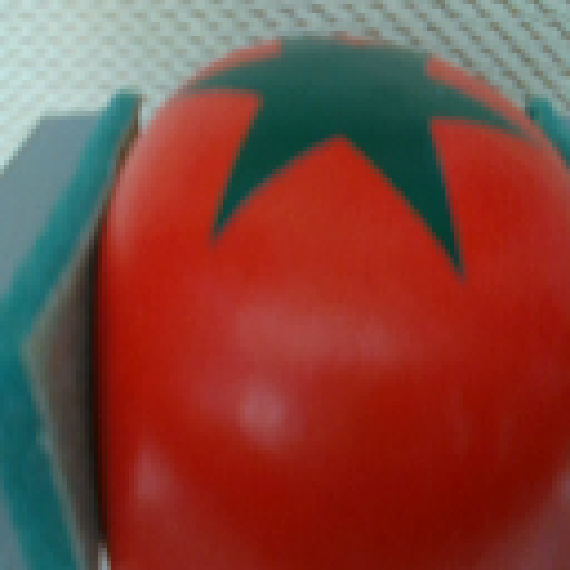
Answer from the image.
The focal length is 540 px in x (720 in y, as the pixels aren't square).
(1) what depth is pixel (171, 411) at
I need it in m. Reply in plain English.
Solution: The distance from the camera to pixel (171, 411) is 0.054 m.
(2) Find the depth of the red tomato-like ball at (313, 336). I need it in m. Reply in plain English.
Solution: In camera coordinates, the red tomato-like ball at (313, 336) has a depth of 0.051 m.
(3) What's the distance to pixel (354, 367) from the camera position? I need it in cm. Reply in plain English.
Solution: From the lens, pixel (354, 367) is about 5.0 cm away.
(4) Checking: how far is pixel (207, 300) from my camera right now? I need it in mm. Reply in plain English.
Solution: Relative to the camera, pixel (207, 300) sits at a depth of 53 mm.
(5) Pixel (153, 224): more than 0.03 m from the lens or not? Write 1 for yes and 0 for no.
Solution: 1
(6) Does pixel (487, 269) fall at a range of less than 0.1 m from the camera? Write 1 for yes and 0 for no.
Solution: 1
